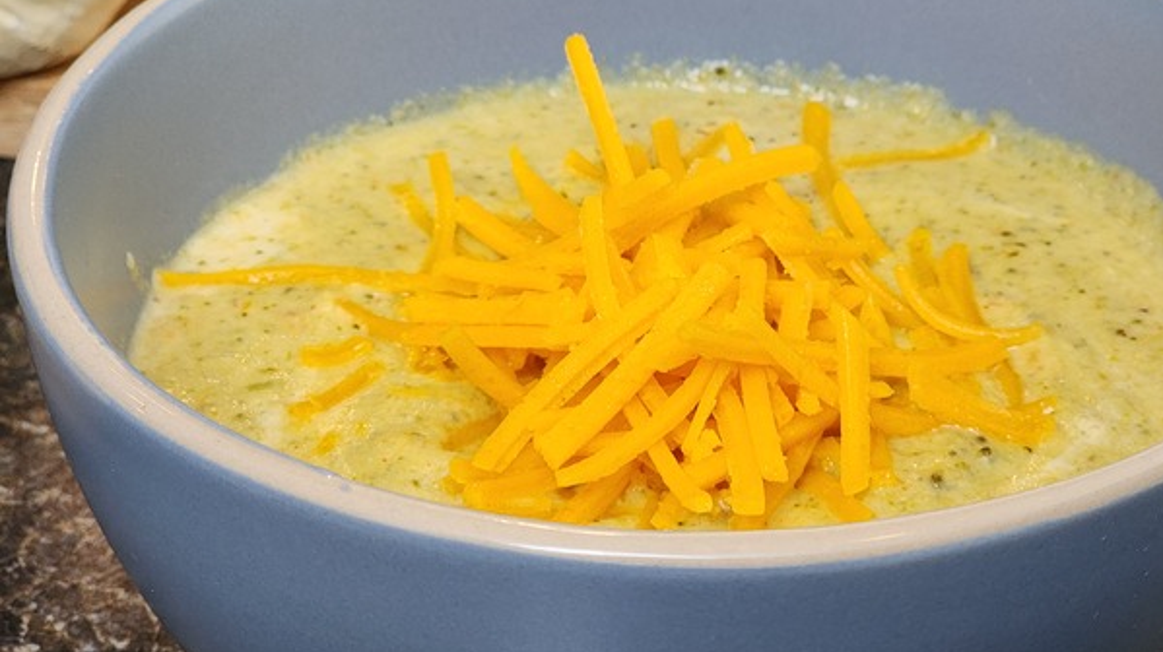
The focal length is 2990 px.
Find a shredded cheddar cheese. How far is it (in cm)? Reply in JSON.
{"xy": [672, 330], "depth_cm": 33.7}
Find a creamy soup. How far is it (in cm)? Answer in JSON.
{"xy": [987, 196], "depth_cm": 41.5}
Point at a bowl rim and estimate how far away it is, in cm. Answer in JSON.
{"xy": [620, 540], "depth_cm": 29.3}
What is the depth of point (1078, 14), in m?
0.41
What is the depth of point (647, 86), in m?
0.44
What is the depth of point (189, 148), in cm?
40.1
